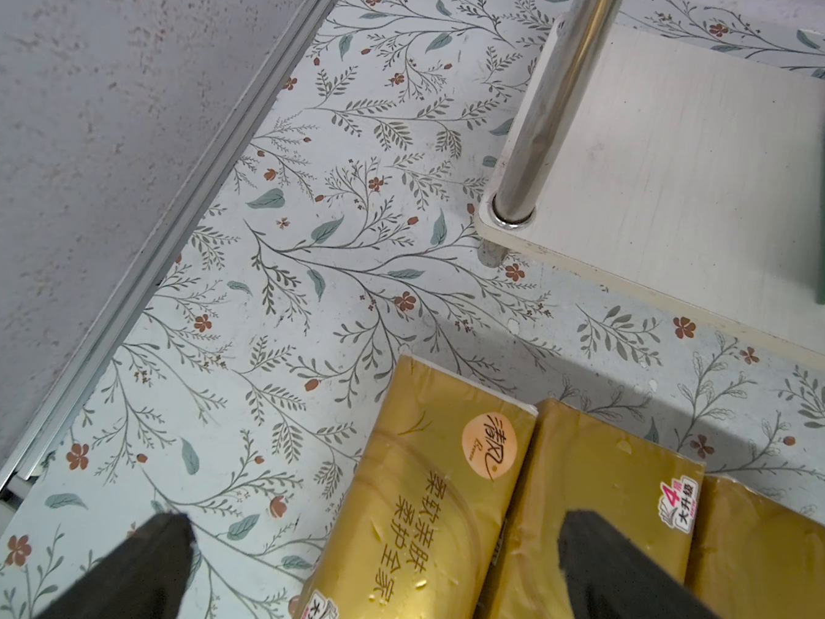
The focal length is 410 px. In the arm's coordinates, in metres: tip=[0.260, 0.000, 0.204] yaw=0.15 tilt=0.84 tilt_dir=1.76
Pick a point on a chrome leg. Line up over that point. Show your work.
Chrome leg: at (559, 83)
Where the gripper would land: (396, 498)
Gap right in the picture ≈ 0.075 m
Gap up in the picture ≈ 0.159 m
Picture right, in the arm's axes = (cos(yaw), sin(yaw)) = (cos(0.15), sin(0.15)) = (0.989, 0.149)
Picture up, in the arm's axes = (-sin(yaw), cos(yaw)) = (-0.149, 0.989)
Move = gap right × picture right + gap up × picture up = 0.075 × (0.989, 0.149) + 0.159 × (-0.149, 0.989) = (0.050, 0.168) m
New position = tip + move = (0.260, 0.000) + (0.050, 0.168) = (0.310, 0.168) m
Distance to move = √(0.050² + 0.168²) = 0.175 m
Lined up before moving (within 0.02 m)? 0.175 ≥ 0.02, so no
